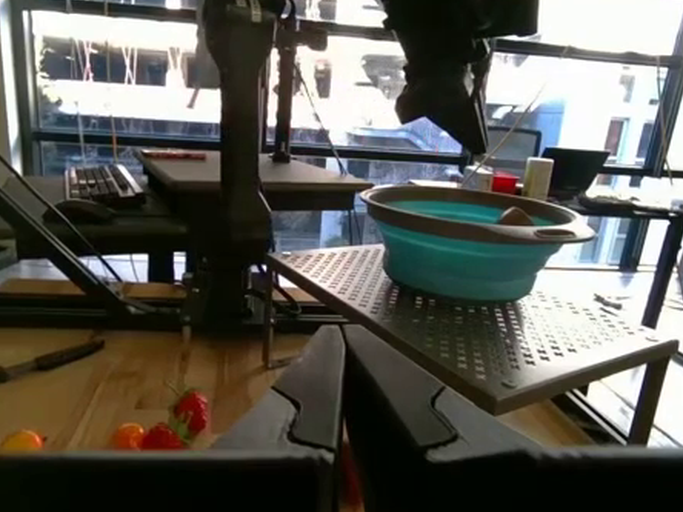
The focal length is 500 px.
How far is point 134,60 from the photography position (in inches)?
121.19

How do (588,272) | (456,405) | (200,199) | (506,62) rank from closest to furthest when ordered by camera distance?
(456,405) < (200,199) < (506,62) < (588,272)

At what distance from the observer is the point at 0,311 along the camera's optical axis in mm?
608

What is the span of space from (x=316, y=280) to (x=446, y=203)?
0.636 feet

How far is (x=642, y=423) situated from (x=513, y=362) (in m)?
0.19

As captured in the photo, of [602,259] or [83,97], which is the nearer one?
[83,97]

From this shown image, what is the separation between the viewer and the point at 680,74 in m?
3.60

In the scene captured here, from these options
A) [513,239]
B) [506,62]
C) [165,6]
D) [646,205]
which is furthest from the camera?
[506,62]

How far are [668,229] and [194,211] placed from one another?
2753 mm

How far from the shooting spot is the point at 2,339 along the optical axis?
57.3cm

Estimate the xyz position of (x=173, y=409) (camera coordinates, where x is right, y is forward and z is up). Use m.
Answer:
(-0.157, 0.451, -0.143)

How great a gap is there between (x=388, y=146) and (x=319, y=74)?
0.67 meters

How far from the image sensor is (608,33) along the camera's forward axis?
3.48m

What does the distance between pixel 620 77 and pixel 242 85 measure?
373.7cm

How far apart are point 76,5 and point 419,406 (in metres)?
3.70

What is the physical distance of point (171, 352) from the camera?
23.15 inches

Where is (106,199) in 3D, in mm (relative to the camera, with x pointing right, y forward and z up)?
(-476, 971, 115)

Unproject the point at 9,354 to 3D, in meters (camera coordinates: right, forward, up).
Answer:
(-0.382, 0.540, -0.114)

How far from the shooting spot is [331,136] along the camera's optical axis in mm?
3384

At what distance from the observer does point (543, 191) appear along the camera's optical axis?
236.5 centimetres

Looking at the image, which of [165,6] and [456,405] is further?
[165,6]

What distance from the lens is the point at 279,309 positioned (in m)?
0.70
